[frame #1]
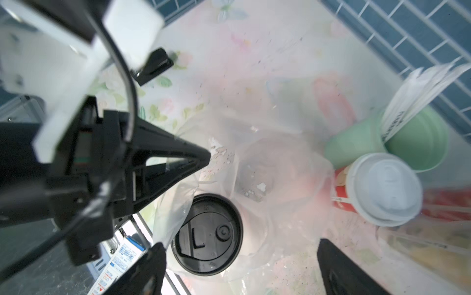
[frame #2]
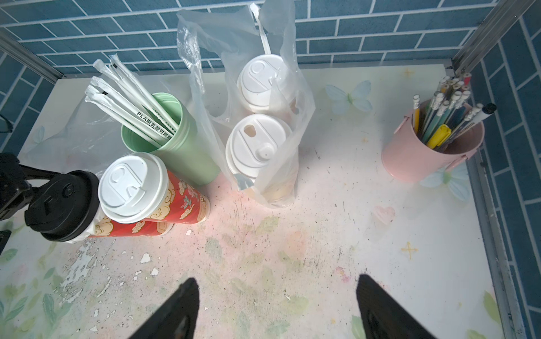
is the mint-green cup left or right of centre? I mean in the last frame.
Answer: left
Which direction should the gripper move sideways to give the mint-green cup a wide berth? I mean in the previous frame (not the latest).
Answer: left
